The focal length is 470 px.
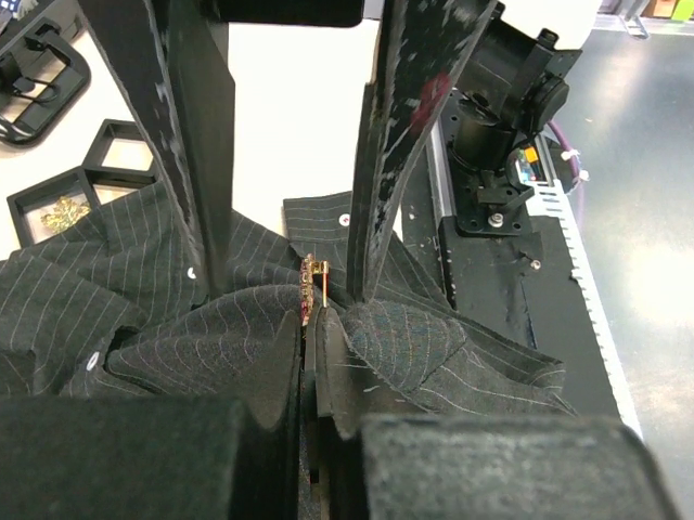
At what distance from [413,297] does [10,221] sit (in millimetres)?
359

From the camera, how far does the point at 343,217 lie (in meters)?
0.42

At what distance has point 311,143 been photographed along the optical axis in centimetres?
48.6

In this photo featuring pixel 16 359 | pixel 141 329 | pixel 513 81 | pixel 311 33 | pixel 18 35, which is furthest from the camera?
pixel 311 33

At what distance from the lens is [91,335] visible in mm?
305

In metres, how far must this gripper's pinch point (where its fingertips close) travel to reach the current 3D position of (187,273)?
0.26

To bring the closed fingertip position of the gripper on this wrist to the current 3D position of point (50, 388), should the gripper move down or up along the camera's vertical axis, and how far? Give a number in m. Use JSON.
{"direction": "down", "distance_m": 0.059}

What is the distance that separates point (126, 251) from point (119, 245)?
0.01 m

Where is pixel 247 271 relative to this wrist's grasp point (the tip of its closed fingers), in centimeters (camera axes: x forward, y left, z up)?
(22.6, 6.9, 1.0)

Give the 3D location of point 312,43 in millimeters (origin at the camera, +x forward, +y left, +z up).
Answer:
(577, 43, 268)

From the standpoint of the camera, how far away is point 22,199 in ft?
1.28

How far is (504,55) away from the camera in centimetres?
36.5

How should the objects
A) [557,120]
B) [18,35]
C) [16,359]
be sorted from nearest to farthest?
[16,359], [18,35], [557,120]

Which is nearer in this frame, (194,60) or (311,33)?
(194,60)

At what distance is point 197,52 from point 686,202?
548mm

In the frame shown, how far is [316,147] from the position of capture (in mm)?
483

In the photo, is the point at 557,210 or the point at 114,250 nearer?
the point at 114,250

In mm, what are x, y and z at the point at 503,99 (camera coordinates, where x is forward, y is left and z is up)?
(376, -122, 126)

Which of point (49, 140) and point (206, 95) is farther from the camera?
point (49, 140)

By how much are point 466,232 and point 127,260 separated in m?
0.29

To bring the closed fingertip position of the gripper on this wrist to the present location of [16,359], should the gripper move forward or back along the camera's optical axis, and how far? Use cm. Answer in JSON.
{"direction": "forward", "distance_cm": 11.3}

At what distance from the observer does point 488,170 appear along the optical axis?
462 millimetres

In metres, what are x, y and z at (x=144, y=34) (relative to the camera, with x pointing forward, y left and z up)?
(0.081, 0.036, 0.041)

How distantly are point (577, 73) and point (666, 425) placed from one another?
16.63 inches

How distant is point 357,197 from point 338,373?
0.04 meters

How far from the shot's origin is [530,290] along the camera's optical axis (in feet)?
1.35

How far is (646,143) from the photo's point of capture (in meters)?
0.54
